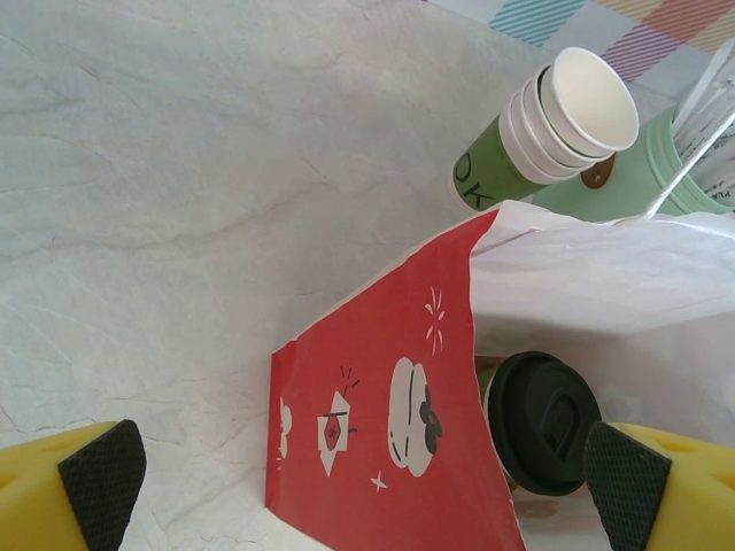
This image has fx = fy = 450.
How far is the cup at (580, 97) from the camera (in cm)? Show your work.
Actual size ~ 8.5 cm
Opposite edges: (550, 67), (630, 146)
Size in pixels = sqrt((630 - 550)**2 + (146 - 67)**2) = 112 px
Depth = focal length * actual size / size in pixels = 450 * 8.5 / 112 = 34.2 cm
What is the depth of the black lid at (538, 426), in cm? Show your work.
Actual size ~ 8.0 cm
Opposite edges: (522, 486), (557, 359)
Size in pixels = sqrt((557 - 522)**2 + (486 - 359)**2) = 132 px
Depth = focal length * actual size / size in pixels = 450 * 8.0 / 132 = 27.3 cm
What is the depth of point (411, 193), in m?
0.439
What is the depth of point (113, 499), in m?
0.084
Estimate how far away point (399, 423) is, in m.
0.166
